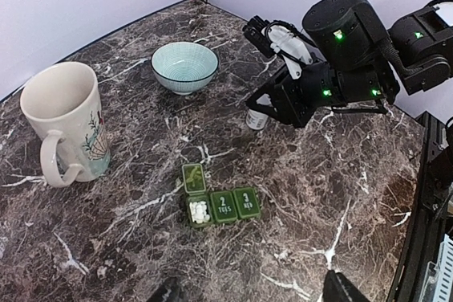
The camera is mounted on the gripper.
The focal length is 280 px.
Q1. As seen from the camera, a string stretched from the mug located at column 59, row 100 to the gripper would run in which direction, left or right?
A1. right

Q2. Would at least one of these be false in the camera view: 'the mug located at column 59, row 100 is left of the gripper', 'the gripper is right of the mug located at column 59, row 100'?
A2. no

